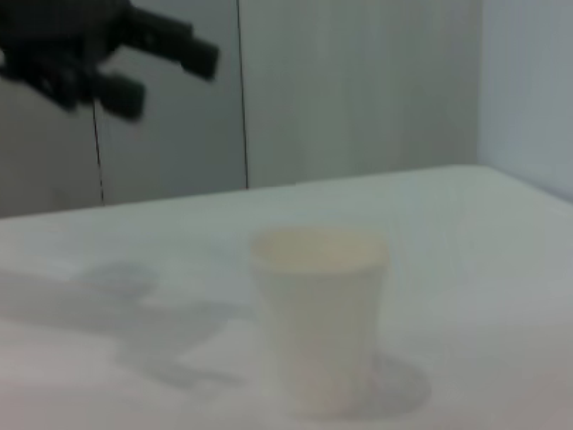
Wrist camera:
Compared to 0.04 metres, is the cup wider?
yes
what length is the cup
roughly 0.096 metres
